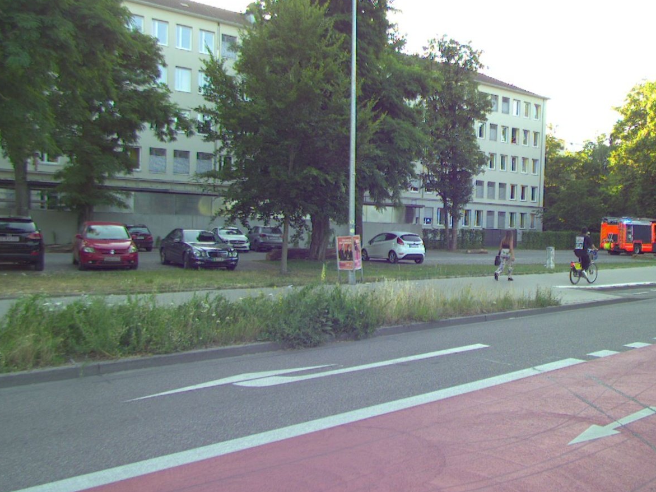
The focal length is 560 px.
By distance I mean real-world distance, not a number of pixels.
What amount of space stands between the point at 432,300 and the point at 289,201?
7.48 m

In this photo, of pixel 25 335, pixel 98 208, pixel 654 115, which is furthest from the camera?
pixel 654 115

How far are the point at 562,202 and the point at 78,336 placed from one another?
195 feet

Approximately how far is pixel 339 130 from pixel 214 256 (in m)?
6.27

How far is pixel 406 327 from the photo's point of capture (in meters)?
9.28

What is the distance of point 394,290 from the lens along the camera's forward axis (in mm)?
10505

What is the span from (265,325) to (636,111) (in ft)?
229

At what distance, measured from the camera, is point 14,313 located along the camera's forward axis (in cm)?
716

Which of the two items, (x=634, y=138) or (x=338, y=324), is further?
(x=634, y=138)

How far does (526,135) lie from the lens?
64.7 m

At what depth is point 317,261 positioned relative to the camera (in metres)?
24.2

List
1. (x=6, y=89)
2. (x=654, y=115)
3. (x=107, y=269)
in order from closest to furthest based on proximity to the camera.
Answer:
(x=6, y=89) < (x=107, y=269) < (x=654, y=115)

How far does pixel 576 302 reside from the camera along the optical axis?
12.3 m

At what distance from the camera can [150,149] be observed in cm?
4502

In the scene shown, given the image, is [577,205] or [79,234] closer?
[79,234]

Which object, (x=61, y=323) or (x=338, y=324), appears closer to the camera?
(x=61, y=323)

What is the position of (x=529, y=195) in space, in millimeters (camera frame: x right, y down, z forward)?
(24274, -5850, 64518)

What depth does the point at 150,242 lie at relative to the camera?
31.2m

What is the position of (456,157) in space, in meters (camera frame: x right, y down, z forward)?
(9.89, -6.54, 41.79)

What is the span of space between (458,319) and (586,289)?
6.67m

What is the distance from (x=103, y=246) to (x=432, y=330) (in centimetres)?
1337

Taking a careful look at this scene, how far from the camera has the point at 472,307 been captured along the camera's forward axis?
10.6 meters

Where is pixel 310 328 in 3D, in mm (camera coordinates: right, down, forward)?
(-227, 1150, 8123)
